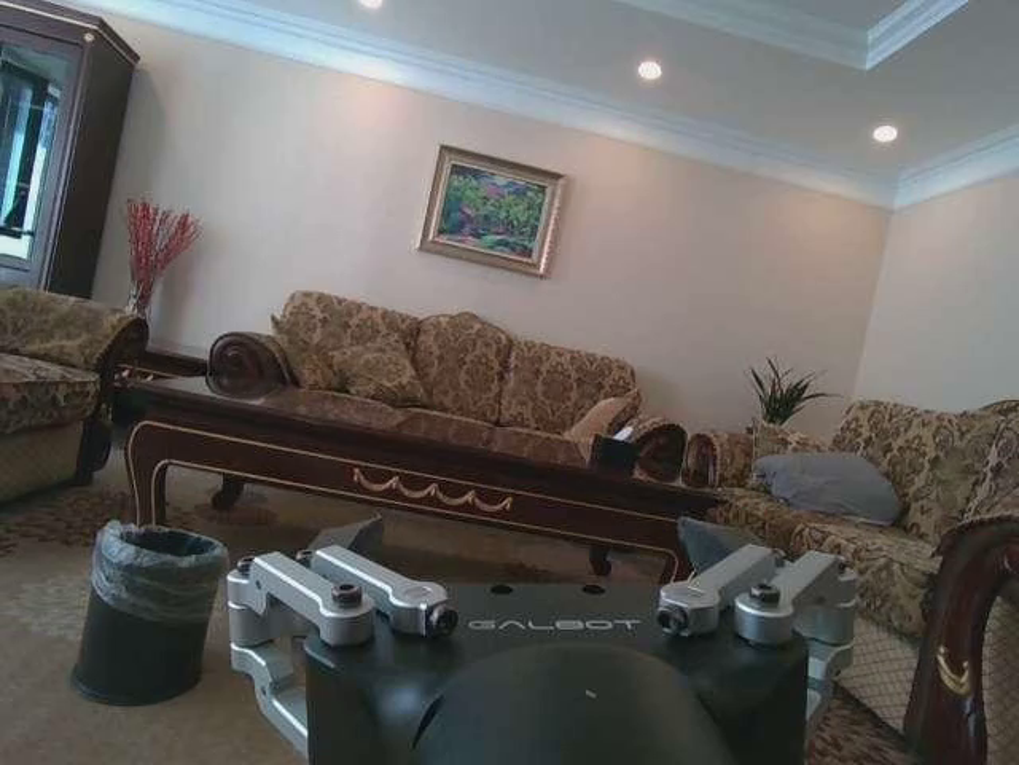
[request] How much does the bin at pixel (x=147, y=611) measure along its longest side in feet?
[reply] 1.1
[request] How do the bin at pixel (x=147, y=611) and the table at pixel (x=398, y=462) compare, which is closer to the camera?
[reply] bin
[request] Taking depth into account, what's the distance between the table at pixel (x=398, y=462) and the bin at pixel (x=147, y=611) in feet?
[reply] 2.4
